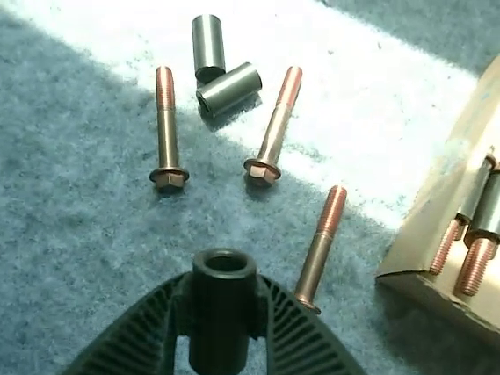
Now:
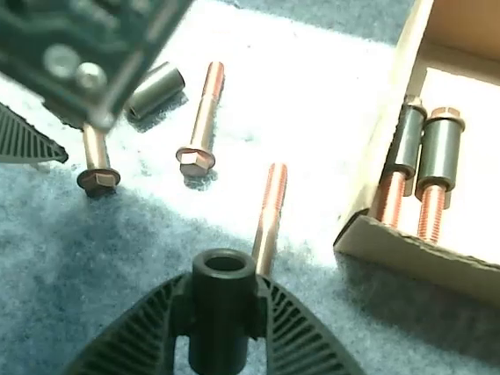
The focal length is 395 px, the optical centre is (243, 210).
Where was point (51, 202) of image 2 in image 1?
[121, 188]
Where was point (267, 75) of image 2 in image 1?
[343, 89]
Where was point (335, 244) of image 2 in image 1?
[378, 277]
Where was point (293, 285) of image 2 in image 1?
[333, 308]
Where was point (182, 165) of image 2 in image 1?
[249, 176]
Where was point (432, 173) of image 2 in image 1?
[486, 227]
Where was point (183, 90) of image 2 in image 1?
[258, 92]
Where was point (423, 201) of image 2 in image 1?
[471, 250]
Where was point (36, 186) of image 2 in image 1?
[108, 170]
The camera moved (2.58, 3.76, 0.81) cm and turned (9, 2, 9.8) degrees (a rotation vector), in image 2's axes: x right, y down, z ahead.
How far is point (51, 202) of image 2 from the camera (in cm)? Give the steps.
Same point in image 1: (121, 188)
Lens distortion: small
Corrected for the turn = (121, 188) rotated by (-9, -2, -9.8) degrees = (108, 273)
Parallax in y = 273 - 202 = 71 px
Pixels from centre = 273 - 210 = 63 px
Depth = (focal length × move down - pixels from centre × move ahead) / parallax = (395 × 3.76 - 63 × 0.81) / 71 = (1485.2 - 51.03) / 71 = 1434.17 / 71 = 20.2 cm
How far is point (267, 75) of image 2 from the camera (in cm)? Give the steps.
Same point in image 1: (343, 89)
Lens distortion: small
Corrected for the turn = (343, 89) rotated by (-9, -2, -9.8) degrees = (309, 141)
Parallax in y = 141 - 75 = 66 px
Pixels from centre = 141 - 210 = -69 px
Depth = (focal length × move down - pixels from centre × move ahead) / parallax = (395 × 3.76 - (-69) × 0.81) / 66 = (1485.2 - (-55.89)) / 66 = 1541.09 / 66 = 23.3 cm
